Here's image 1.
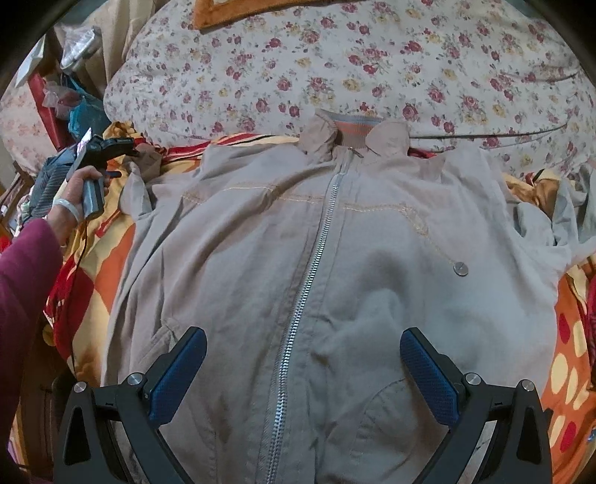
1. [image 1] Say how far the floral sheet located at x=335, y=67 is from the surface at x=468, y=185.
28.7 cm.
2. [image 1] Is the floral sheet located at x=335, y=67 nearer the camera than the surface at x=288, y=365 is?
No.
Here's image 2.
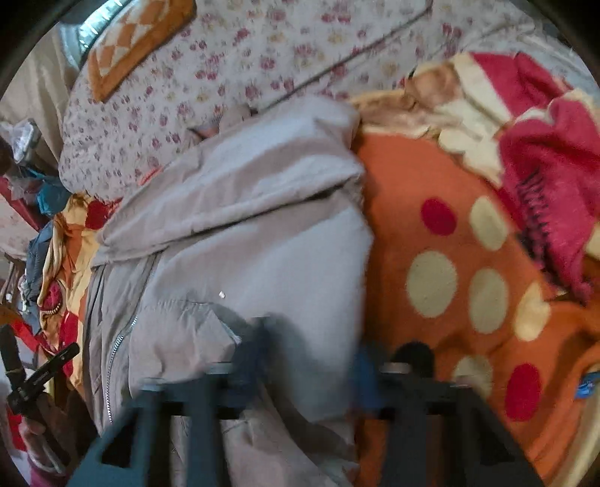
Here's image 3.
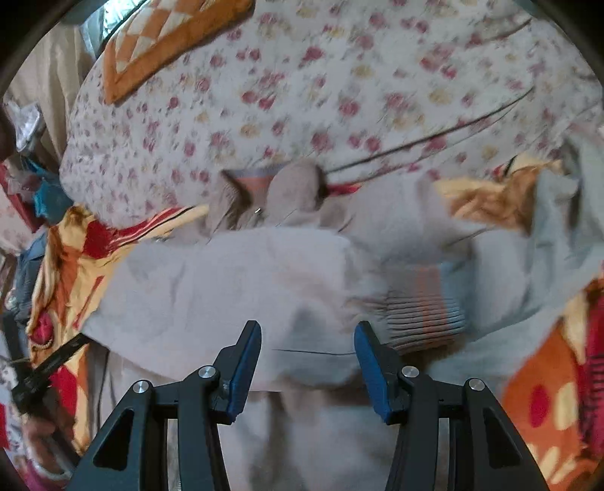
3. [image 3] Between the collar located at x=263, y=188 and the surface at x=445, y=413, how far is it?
30.7 cm.
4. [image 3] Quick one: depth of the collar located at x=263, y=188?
30.1 cm.
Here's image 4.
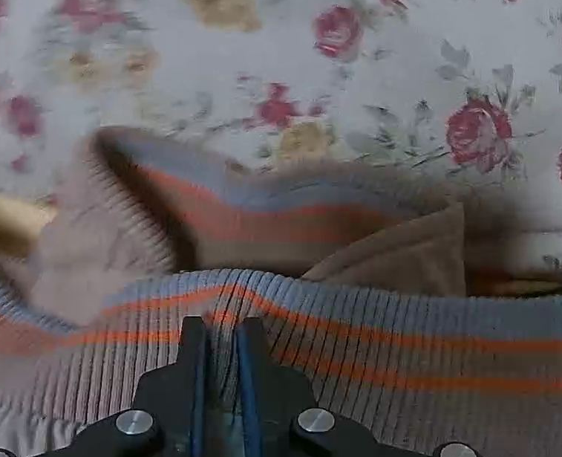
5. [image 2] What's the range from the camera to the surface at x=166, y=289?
15.3 cm.
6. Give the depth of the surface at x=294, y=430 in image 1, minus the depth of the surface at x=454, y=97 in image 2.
-8.3 cm.
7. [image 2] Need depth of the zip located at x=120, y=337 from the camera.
16.0 cm.
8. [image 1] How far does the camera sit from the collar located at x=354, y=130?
30.9 cm.
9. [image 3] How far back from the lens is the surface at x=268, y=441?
11.6 cm.
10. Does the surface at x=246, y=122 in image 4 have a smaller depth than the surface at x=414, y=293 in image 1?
No.
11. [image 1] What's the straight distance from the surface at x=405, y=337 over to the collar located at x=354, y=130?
32.1 cm.
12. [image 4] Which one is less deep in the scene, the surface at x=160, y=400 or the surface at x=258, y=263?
The surface at x=160, y=400.
